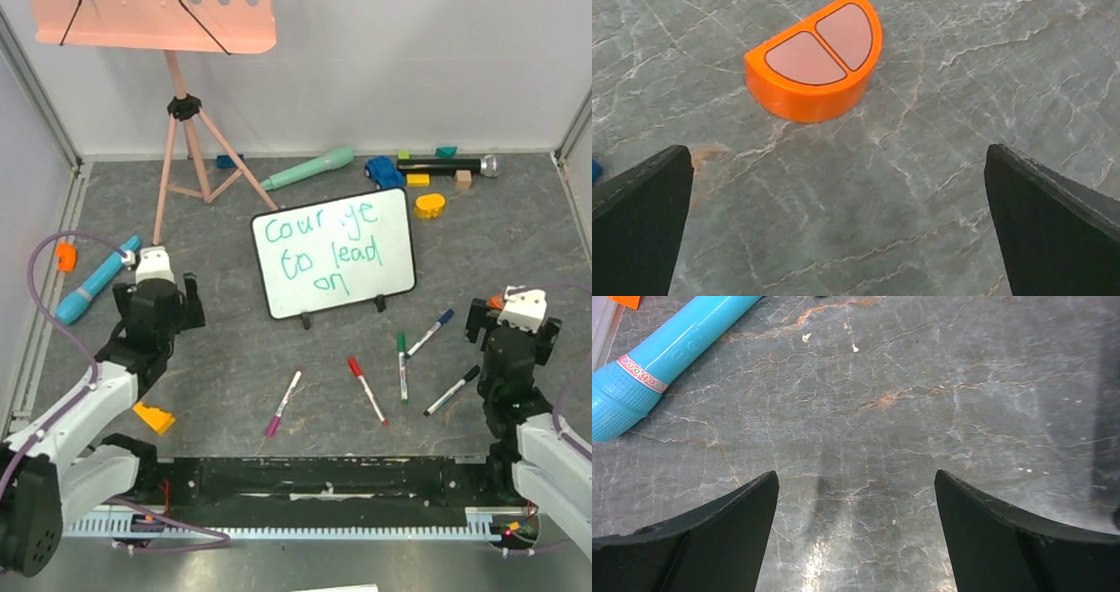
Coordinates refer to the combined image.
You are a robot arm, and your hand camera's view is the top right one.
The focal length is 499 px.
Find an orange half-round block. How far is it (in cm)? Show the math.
Pixel: (812, 70)
Opposite edges: (760, 103), (881, 33)
Span in the image = sqrt((881 - 760)^2 + (103 - 33)^2) = 140 px
True span: about 6.4 cm
Distance = focal length * true span / span in the image = 499 * 6.4 / 140 = 22.8 cm
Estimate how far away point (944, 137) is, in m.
0.241
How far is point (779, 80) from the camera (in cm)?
20.8
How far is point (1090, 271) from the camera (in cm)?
8.7
